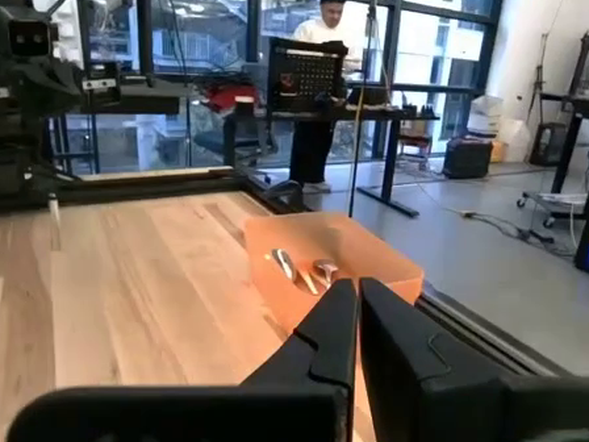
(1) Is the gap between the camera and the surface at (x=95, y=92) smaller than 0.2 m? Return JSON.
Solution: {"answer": false}
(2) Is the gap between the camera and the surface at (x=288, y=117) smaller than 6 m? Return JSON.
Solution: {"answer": true}
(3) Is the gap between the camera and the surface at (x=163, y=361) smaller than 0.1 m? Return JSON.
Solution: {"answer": false}
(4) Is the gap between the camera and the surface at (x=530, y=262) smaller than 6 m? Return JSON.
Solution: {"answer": true}
